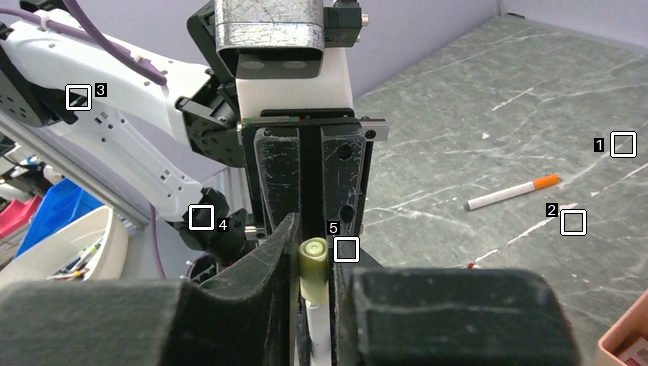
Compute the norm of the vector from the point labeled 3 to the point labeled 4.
Around 8.6 in, point to point.

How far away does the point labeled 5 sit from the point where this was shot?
Somewhere near 3.9 in.

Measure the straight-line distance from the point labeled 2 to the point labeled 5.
About 16.2 in, straight-line.

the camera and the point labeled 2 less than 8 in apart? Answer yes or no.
no

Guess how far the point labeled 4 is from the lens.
Approximately 19.9 in.

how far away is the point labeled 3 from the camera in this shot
14.8 in or so.

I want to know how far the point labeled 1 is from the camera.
Somewhere near 16.9 in.

